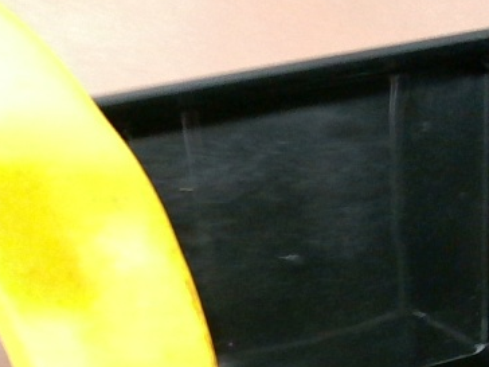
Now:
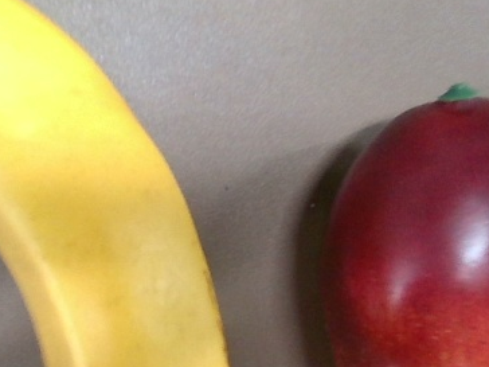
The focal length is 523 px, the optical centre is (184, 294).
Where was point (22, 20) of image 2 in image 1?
out of view
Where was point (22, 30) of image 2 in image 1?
out of view
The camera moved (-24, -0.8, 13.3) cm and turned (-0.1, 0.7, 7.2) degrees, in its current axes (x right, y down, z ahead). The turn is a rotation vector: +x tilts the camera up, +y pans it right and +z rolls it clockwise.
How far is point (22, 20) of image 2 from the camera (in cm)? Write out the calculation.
In image 1: out of view, so can't triangulate
Estimated depth ≈ 8.2 cm
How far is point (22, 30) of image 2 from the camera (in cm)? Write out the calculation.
In image 1: out of view, so can't triangulate
Estimated depth ≈ 8.2 cm
